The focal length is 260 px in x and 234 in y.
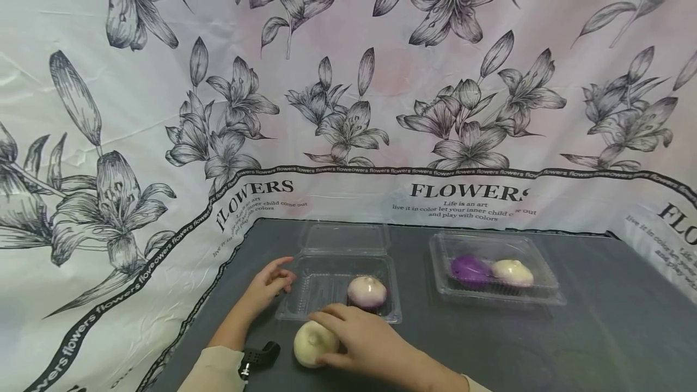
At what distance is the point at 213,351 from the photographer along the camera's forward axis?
0.41m

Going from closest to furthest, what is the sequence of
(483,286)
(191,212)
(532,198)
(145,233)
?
1. (145,233)
2. (191,212)
3. (483,286)
4. (532,198)

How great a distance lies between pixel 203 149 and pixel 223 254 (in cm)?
27.4

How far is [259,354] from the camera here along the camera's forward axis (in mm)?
448

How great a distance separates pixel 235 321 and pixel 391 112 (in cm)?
56.3

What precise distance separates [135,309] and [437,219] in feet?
2.24

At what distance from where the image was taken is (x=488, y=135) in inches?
23.85

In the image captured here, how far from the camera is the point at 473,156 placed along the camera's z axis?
64.1cm

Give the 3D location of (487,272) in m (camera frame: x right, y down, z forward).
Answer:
(0.312, 0.182, 0.572)

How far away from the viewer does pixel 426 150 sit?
64.0 centimetres

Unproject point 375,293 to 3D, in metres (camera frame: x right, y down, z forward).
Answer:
(0.064, 0.212, 0.519)

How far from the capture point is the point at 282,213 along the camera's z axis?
2.590 ft

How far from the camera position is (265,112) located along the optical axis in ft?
1.96

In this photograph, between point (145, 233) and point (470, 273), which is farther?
point (470, 273)

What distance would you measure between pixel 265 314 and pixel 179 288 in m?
0.17

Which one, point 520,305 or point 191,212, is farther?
point 520,305

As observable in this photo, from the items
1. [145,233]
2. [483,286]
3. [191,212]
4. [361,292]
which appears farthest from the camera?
[483,286]

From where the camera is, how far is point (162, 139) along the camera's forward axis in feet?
1.29

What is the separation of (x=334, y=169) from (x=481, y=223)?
0.44 metres

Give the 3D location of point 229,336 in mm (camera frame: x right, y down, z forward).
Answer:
(-192, 261, 446)

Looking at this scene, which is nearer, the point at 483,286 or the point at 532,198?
the point at 483,286

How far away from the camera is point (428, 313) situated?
52.7cm

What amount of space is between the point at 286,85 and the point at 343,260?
451mm
